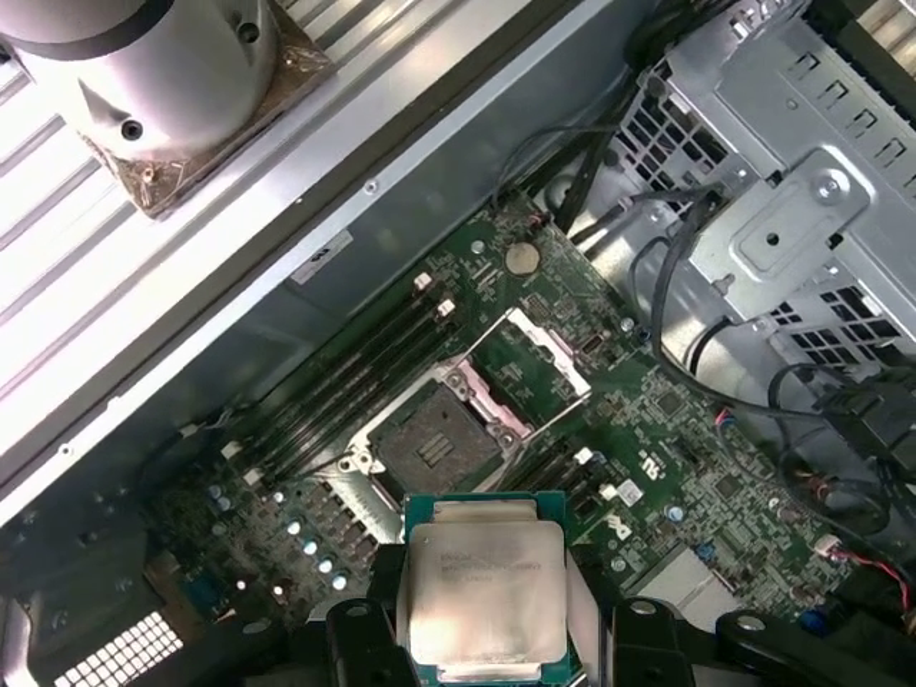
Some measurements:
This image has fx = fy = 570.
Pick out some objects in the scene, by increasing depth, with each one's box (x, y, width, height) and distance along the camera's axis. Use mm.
- black cable: [876, 459, 40, 73], 267 mm
- black cable: [826, 478, 64, 53], 311 mm
- black cable: [135, 406, 114, 85], 315 mm
- black cable: [767, 364, 85, 83], 322 mm
- black cable: [554, 73, 84, 160], 330 mm
- black cable: [489, 125, 128, 88], 339 mm
- green motherboard: [147, 202, 697, 421], 340 mm
- black cable: [688, 316, 45, 60], 340 mm
- black cable: [571, 185, 147, 61], 356 mm
- black cable: [517, 135, 73, 81], 362 mm

